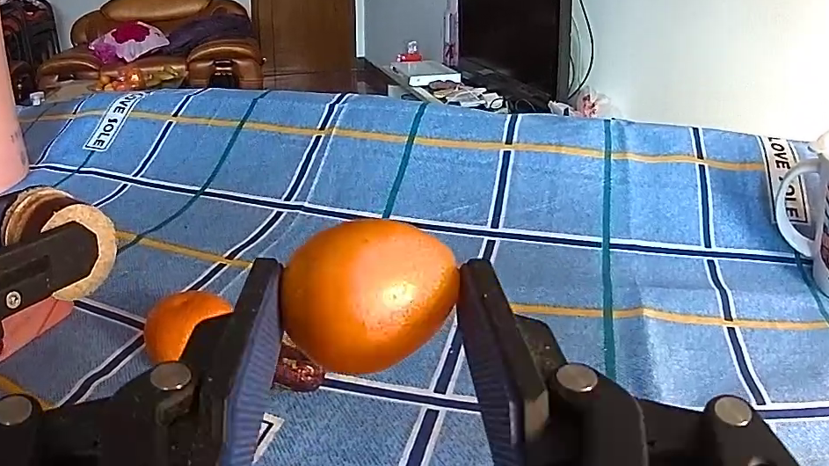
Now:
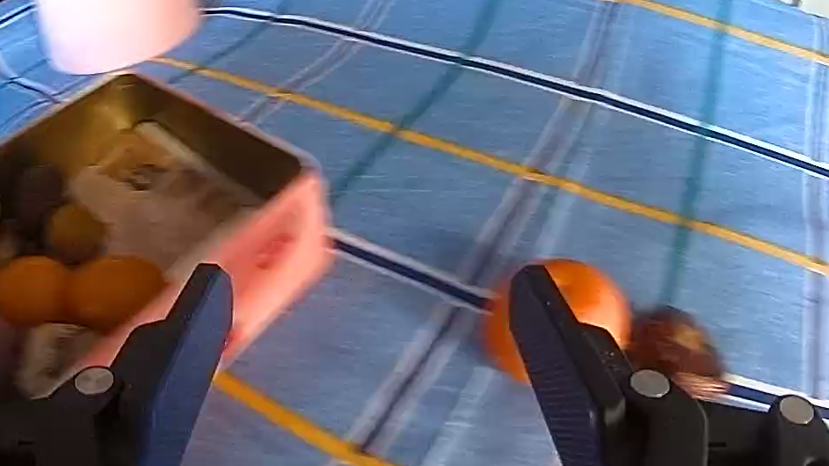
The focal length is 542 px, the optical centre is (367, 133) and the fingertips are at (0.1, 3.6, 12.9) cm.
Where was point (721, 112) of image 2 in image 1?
[403, 205]
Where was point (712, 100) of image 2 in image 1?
[395, 197]
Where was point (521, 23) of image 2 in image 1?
[247, 161]
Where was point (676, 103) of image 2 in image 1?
[362, 203]
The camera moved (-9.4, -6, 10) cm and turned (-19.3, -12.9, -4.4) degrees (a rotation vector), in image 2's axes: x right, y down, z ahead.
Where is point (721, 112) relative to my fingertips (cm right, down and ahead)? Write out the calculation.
In image 1: (403, 205)
Lens distortion: too large to triangulate
Estimated depth ≈ 26.7 cm
Right of the camera ≈ 20.6 cm
Down from the camera ≈ -1.2 cm
Offset = (right, down, depth) − fingertips = (20.6, -1.2, 26.7) − (0.1, 3.6, 12.9) = (20.5, -4.8, 13.8) cm
Is that point where the fingertips would close? no
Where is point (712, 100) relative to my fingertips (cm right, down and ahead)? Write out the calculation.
In image 1: (395, 197)
Lens distortion: too large to triangulate
Estimated depth ≈ 27.2 cm
Right of the camera ≈ 20.3 cm
Down from the camera ≈ -2.0 cm
Offset = (right, down, depth) − fingertips = (20.3, -2.0, 27.2) − (0.1, 3.6, 12.9) = (20.2, -5.6, 14.3) cm
Is that point where the fingertips would close? no
